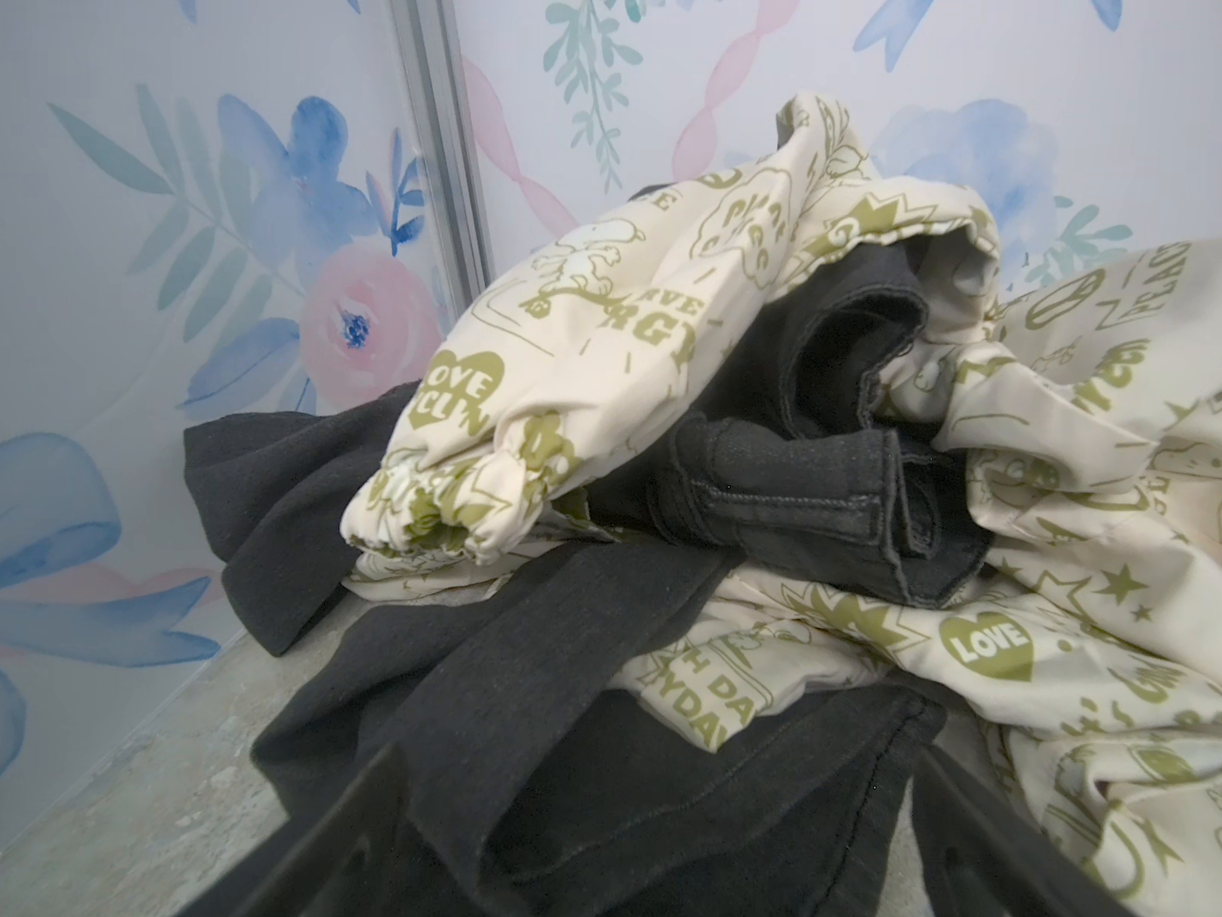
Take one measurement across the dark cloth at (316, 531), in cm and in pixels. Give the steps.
True span ≈ 8.9 cm
Edges: (296, 413), (330, 606)
Span in the image = √((330 − 296)² + (606 − 413)²) = 196 px
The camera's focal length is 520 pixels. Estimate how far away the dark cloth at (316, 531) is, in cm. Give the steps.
Distance from the camera = focal length × true span / span in the image = 520 × 8.9 / 196 = 23.6 cm
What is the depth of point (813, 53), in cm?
36.8
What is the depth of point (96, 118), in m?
0.23
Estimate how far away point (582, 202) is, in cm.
45.4
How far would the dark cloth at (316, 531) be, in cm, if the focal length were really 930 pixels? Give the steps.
Distance from the camera = focal length × true span / span in the image = 930 × 8.9 / 196 = 42.2 cm
